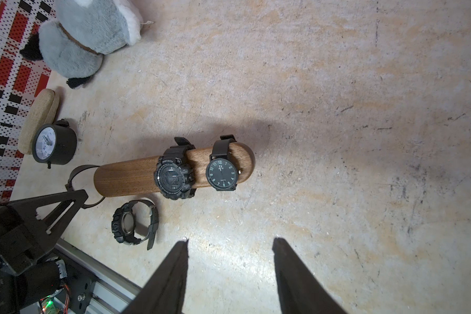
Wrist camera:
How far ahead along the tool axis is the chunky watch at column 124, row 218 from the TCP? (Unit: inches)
Roughly 6.6 in ahead of the tips.

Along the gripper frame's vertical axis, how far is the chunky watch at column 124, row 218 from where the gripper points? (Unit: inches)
The gripper should go 5.8 in down.

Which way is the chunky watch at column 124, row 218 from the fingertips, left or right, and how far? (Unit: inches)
7.3 in to the left, approximately.

